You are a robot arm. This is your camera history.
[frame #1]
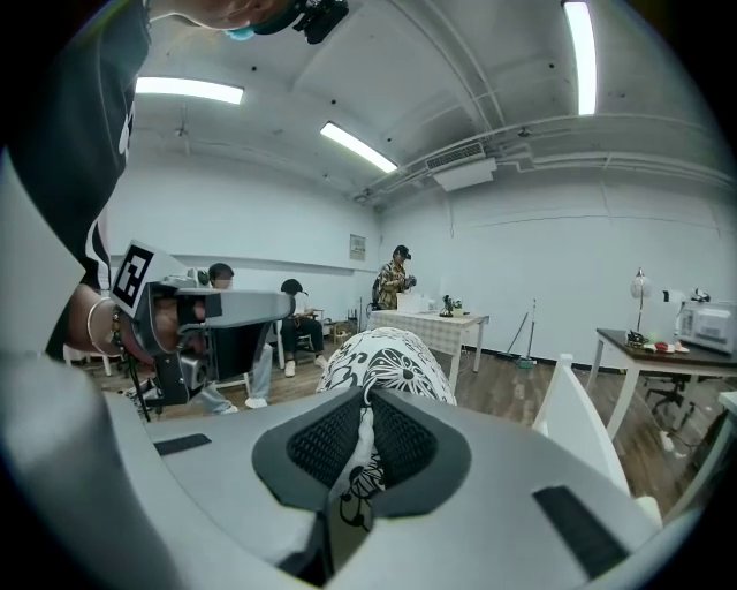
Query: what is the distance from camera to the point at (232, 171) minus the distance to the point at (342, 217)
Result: -1.5 m.
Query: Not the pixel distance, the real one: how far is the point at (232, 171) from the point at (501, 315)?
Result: 4.9 m.
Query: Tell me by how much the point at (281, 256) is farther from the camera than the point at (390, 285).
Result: 0.6 m.
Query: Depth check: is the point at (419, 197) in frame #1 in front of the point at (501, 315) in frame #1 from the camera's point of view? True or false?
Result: False.
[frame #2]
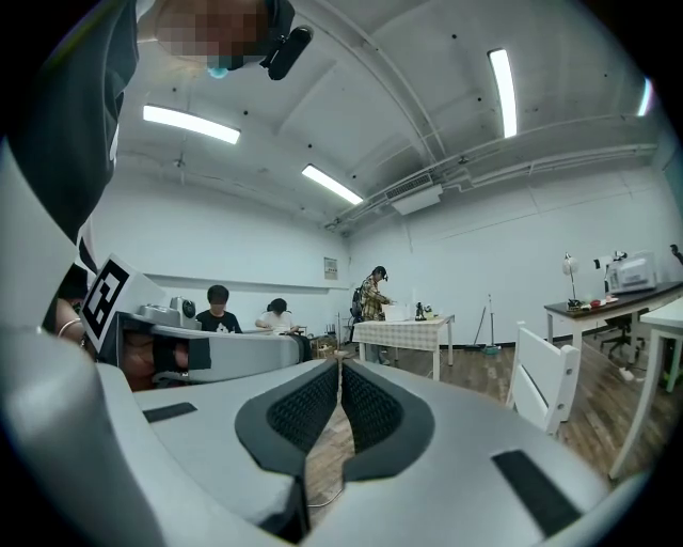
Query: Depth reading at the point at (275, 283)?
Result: 3.0 m.
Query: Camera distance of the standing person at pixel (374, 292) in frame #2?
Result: 2.3 m.
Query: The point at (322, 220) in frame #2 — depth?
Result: 3.9 m.
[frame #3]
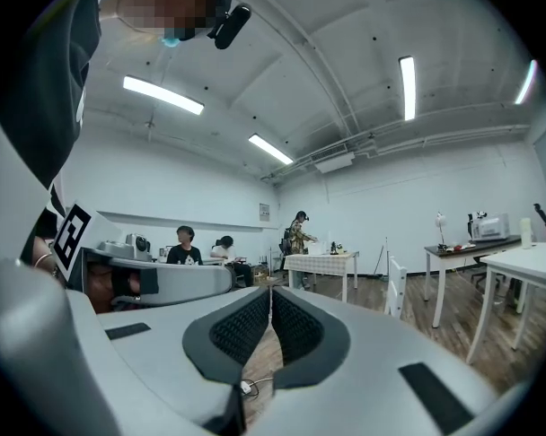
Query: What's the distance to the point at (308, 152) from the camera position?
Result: 3.6 m.
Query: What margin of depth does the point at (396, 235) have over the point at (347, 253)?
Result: 0.4 m.
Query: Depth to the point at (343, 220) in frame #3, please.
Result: 3.4 m.
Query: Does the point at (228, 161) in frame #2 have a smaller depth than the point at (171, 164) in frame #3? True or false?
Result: True.
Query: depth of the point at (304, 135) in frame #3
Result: 3.0 m.
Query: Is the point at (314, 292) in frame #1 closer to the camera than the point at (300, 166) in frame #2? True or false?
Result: False.
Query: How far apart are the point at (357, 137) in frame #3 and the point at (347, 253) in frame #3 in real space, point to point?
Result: 2.7 m.
